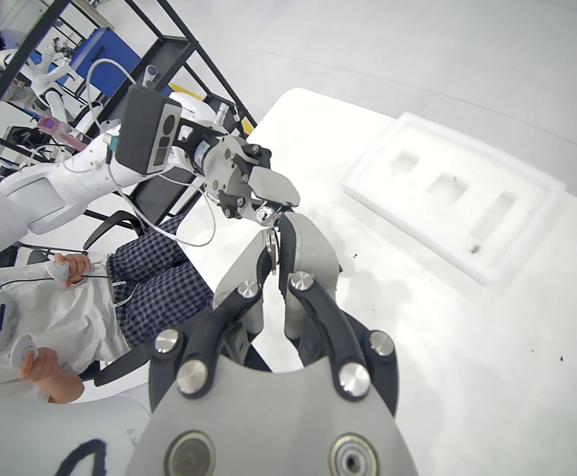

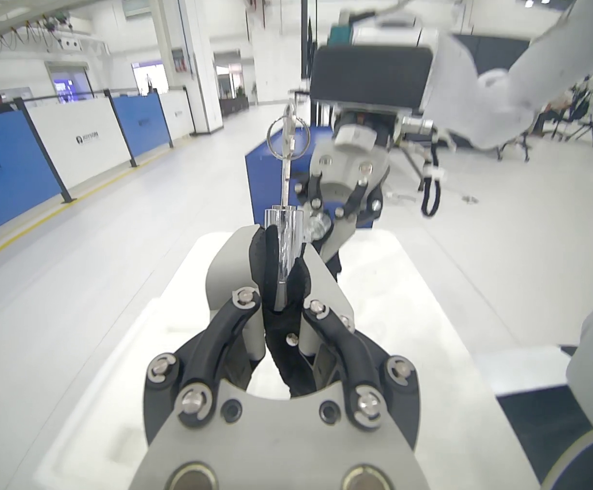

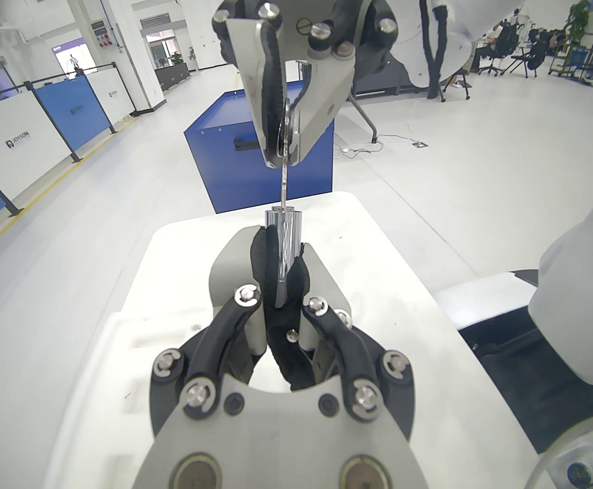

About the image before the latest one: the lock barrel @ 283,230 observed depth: 11.7 centimeters.
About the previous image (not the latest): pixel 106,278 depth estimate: 144.1 centimeters.
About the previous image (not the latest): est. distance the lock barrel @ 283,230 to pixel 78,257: 229.1 centimeters.
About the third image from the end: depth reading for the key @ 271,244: 11.5 centimeters.
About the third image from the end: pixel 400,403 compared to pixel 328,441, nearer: Pixel 328,441.
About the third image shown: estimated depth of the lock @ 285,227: 11.3 centimeters.
